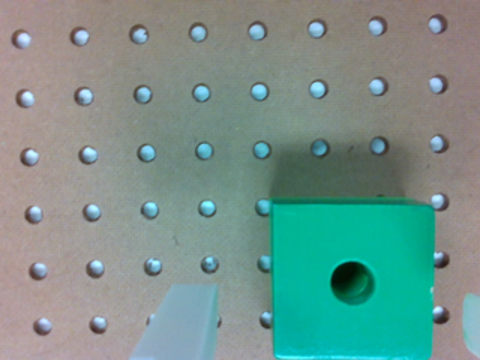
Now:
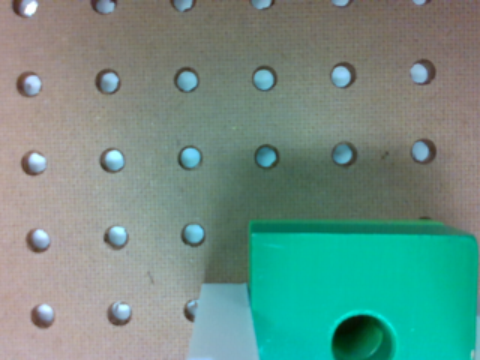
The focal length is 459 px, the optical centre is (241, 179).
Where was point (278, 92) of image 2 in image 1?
[270, 101]
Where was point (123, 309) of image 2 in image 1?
[155, 264]
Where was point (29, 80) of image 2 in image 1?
[83, 92]
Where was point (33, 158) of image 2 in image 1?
[87, 151]
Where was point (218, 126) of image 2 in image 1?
[225, 127]
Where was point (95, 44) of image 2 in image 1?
[133, 66]
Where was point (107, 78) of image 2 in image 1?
[141, 92]
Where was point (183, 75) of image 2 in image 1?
[199, 89]
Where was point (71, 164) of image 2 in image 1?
[115, 156]
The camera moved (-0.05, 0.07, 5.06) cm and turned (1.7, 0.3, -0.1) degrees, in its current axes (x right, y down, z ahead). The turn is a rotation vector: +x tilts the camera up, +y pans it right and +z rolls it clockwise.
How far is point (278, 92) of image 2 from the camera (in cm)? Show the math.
In image 1: (270, 101)
Lens distortion: small
With the camera's turn undone = (270, 101) rotated by (-1.7, -0.3, 0.1) degrees = (268, 115)
Disparity in y = 115 - 92 = 23 px
Pixels from centre = 115 - 179 = -64 px
Depth = (focal length * move down - pixels from centre * move ahead) / disparity = (459 * 0.07 - (-64) * 5.06) / 23 = (32.13 - (-323.84)) / 23 = 355.97 / 23 = 15.5 cm
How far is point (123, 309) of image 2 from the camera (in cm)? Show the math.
In image 1: (155, 264)
Lens distortion: small
With the camera's turn undone = (155, 264) rotated by (-1.7, -0.3, 0.1) degrees = (152, 278)
Disparity in y = 278 - 309 = -31 px
Pixels from centre = 278 - 179 = 99 px
Depth = (focal length * move down - pixels from centre * move ahead) / disparity = (459 * 0.07 - 99 * 5.06) / (-31) = (32.13 - 500.94) / (-31) = -468.81 / (-31) = 15.1 cm
